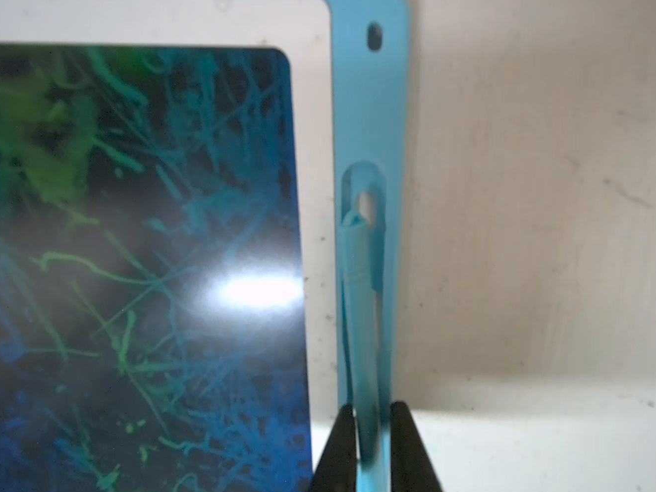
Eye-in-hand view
> Is my end effector aligned on the blue-framed writing tablet at 382,98 inside 36 millimetres?
(A) Yes (B) No
(B)
> Give the fingertip-relative position of the slim blue plastic stylus at 360,304, gripper frame.
(A) left 1 millimetre, then down 36 millimetres, then forward 6 millimetres (B) left 1 millimetre, then up 36 millimetres, then forward 6 millimetres
(B)
> Please report the distance between the lens and the blue-framed writing tablet at 382,98.
(A) 30 millimetres (B) 73 millimetres (C) 114 millimetres (D) 47 millimetres
(B)
